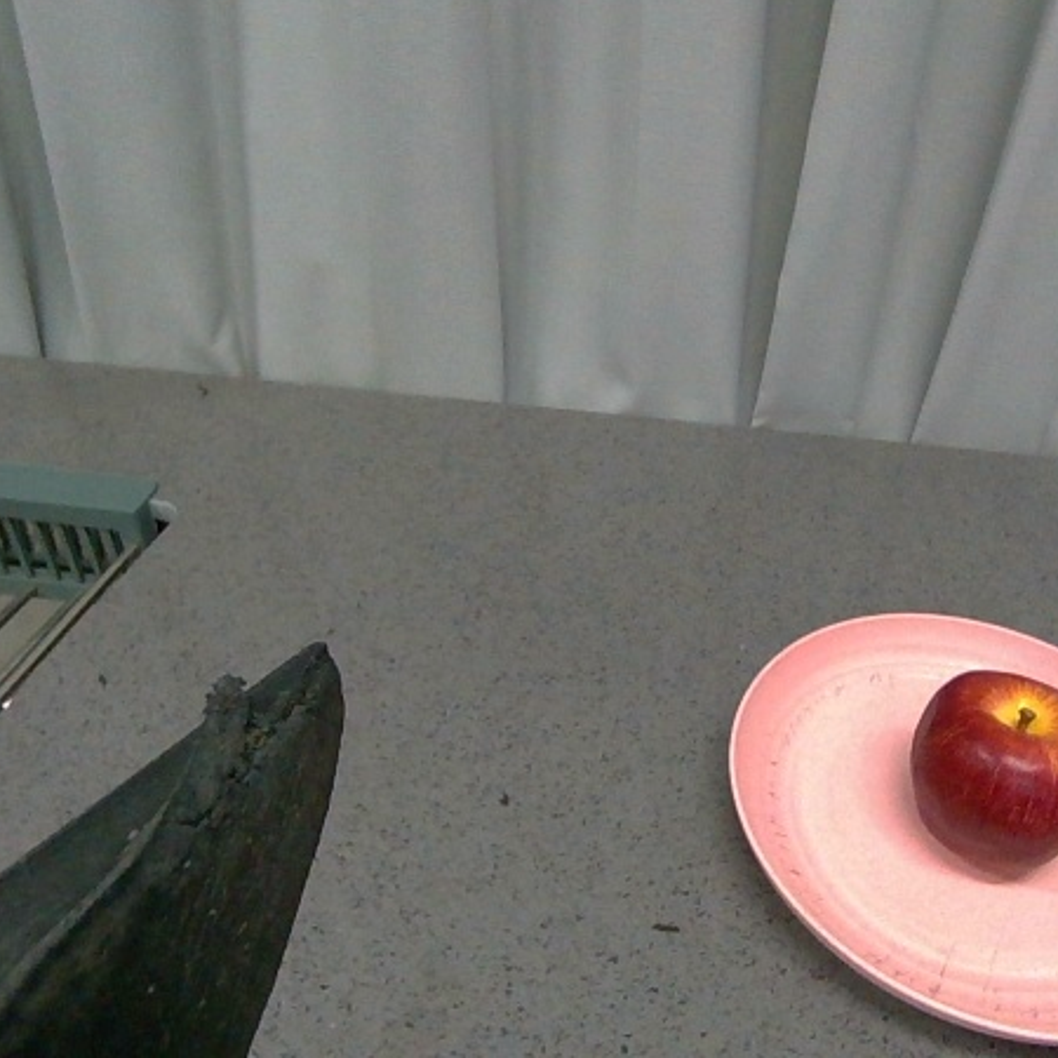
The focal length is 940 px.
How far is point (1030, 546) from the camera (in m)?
0.632
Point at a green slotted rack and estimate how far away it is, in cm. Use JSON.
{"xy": [5, 530], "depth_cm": 63.5}
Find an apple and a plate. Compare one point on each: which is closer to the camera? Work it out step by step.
Apple: at (1009, 762), depth ≈ 37.4 cm
Plate: at (854, 847), depth ≈ 41.5 cm
Comparison: 37.4 < 41.5
Closer: apple
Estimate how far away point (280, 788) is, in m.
0.084
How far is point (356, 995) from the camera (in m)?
0.353
